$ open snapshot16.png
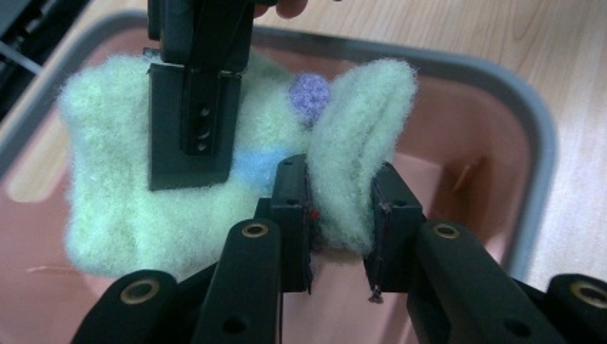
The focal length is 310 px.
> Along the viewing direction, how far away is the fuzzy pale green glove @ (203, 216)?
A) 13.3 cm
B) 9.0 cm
B)
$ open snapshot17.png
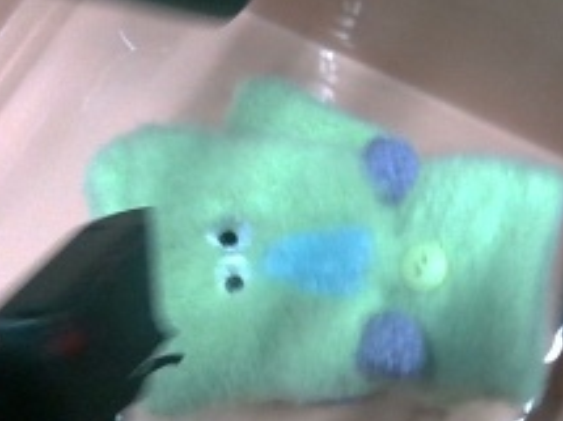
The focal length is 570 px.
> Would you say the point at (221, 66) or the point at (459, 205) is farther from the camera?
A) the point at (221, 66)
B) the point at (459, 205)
A)
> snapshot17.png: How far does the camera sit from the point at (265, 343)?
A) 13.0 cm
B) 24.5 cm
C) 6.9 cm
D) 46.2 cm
A)
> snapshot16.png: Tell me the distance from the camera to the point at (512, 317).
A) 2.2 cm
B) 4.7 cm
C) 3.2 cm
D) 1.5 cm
B)
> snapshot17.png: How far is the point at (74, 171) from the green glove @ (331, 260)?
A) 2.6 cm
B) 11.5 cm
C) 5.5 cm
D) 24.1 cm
B)
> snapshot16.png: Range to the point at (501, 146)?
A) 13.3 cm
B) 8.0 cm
A)
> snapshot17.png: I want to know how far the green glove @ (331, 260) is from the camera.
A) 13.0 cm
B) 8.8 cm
A)
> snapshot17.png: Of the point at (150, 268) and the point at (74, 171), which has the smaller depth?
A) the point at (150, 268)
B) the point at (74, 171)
A)
